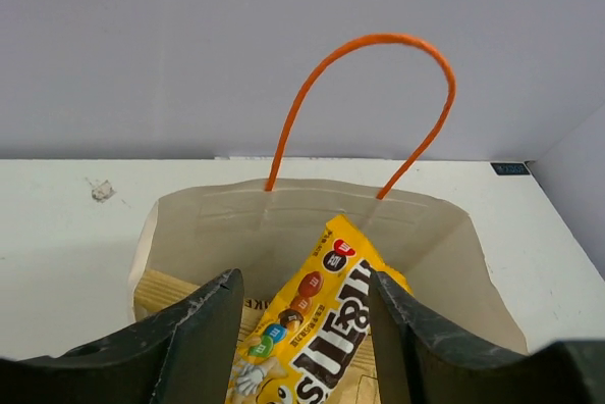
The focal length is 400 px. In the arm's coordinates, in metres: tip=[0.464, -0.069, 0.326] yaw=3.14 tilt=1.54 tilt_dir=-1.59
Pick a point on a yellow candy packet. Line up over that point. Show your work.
Yellow candy packet: at (295, 357)
Where the gripper would land: (263, 336)
Offset right in the image ≈ 0.015 m
Offset up in the image ≈ -0.010 m
Image right, in the arm's axes = (cos(yaw), sin(yaw)) = (cos(3.14), sin(3.14)) = (-1.000, 0.002)
Image up, in the arm's axes = (-sin(yaw), cos(yaw)) = (-0.002, -1.000)
Move = offset right * image right + offset up * image up = 0.015 * (-1.000, 0.002) + (-0.010) * (-0.002, -1.000) = (-0.015, 0.010) m
Target = tip + move = (0.464, -0.069) + (-0.015, 0.010) = (0.449, -0.059) m
Distance to move = sqrt((-0.015)^2 + 0.010^2) = 0.018 m
Lined up to begin with (within 0.02 m)? 0.018 < 0.02, so yes
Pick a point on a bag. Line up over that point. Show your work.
Bag: at (257, 225)
Where the gripper would land: (263, 336)
Offset right in the image ≈ -0.005 m
Offset up in the image ≈ 0.083 m
Image right, in the arm's axes = (cos(yaw), sin(yaw)) = (cos(3.14), sin(3.14)) = (-1.000, 0.002)
Image up, in the arm's axes = (-sin(yaw), cos(yaw)) = (-0.002, -1.000)
Move = offset right * image right + offset up * image up = -0.005 * (-1.000, 0.002) + 0.083 * (-0.002, -1.000) = (0.005, -0.083) m
Target = tip + move = (0.464, -0.069) + (0.005, -0.083) = (0.469, -0.152) m
Distance to move = sqrt(0.005^2 + (-0.083)^2) = 0.083 m
Lined up to begin with (within 0.02 m)? 0.083 >= 0.02, so no
